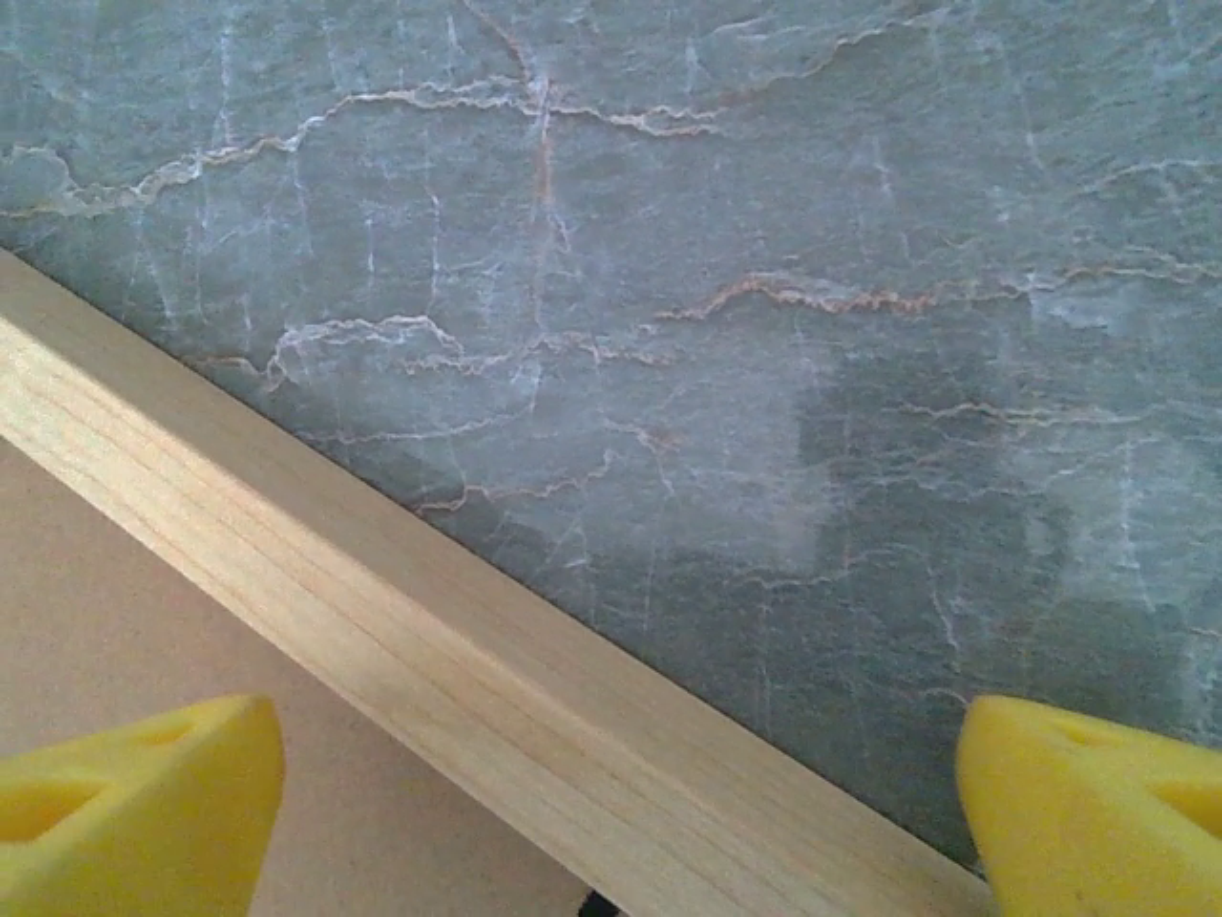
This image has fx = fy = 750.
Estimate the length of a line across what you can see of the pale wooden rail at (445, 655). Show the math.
Actual size: about 2.7 cm
Opposite edges: (395, 734), (499, 573)
Size in the image = sqrt((499 - 395)^2 + (734 - 573)^2) = 192 px
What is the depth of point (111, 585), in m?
0.139
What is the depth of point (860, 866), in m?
0.089
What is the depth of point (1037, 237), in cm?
9.4
